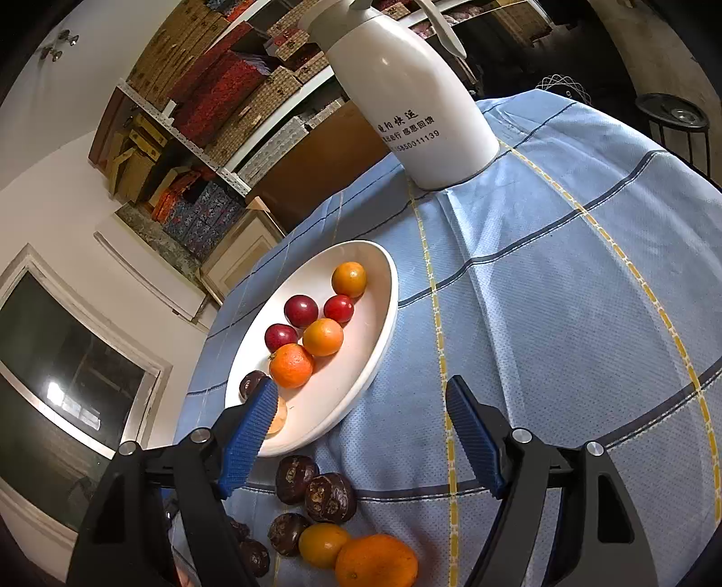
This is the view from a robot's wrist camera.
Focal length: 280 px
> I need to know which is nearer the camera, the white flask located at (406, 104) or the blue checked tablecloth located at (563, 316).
the blue checked tablecloth
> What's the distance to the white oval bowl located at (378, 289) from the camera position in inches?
about 10.7 in
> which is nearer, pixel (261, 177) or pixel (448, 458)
pixel (448, 458)
